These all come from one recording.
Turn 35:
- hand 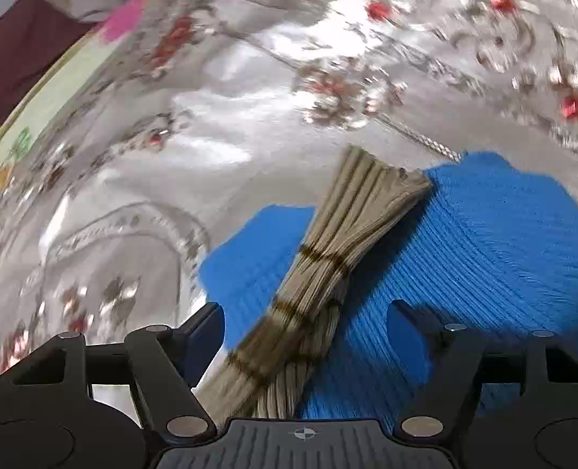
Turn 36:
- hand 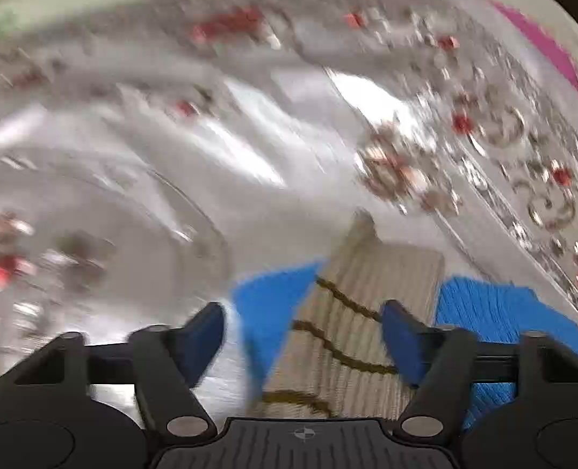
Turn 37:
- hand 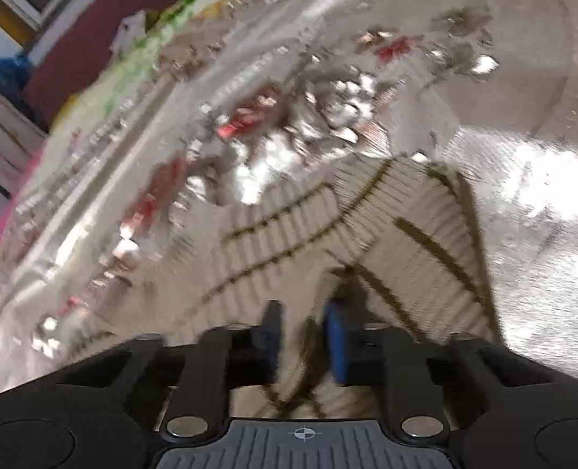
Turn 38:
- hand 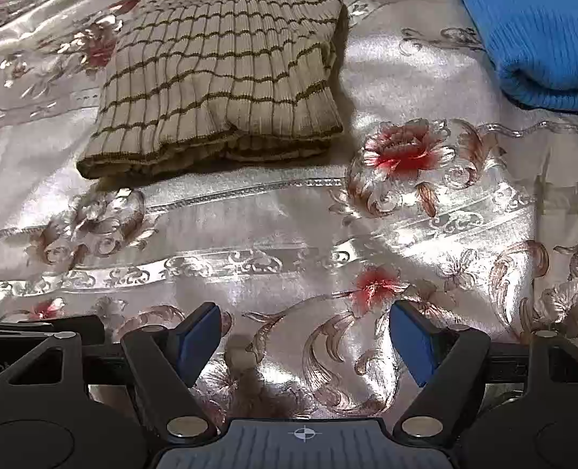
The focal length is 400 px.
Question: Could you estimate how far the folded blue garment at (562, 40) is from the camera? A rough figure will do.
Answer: Roughly 0.21 metres from the viewpoint.

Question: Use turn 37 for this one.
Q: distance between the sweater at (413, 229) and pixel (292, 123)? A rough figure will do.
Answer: Around 0.16 metres.

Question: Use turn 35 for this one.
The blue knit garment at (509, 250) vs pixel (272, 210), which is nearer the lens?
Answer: Closer: the blue knit garment at (509, 250)

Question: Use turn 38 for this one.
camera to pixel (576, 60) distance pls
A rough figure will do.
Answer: Estimated at 0.20 metres.

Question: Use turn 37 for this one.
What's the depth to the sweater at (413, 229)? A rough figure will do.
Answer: Roughly 0.16 metres from the viewpoint.

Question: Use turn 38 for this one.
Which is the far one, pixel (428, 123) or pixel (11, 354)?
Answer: My answer is pixel (428, 123).

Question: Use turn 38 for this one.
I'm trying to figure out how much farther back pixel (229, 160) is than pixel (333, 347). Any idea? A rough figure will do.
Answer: Close to 0.09 metres.

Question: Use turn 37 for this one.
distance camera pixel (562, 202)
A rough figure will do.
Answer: The depth is 0.14 metres.

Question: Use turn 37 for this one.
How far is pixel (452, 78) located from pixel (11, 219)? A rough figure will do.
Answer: It comes to 1.06 metres.

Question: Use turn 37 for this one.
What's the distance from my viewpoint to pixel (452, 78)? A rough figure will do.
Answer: It's roughly 0.21 metres from the lens.

